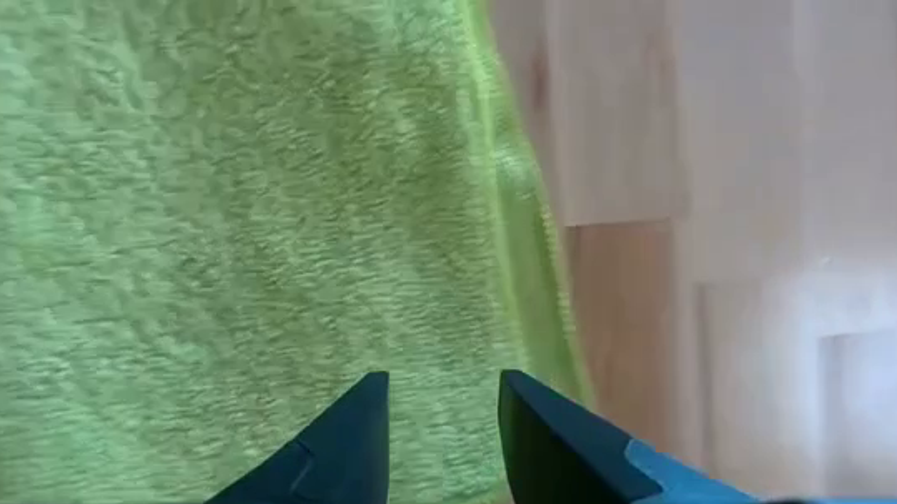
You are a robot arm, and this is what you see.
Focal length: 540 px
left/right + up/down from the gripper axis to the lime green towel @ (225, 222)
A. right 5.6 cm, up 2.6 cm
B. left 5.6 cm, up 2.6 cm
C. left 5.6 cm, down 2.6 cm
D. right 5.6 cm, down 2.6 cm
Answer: B. left 5.6 cm, up 2.6 cm
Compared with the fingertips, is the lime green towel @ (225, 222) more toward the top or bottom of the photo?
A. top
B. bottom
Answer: A. top
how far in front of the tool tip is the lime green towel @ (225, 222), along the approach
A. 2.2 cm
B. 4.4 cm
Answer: B. 4.4 cm
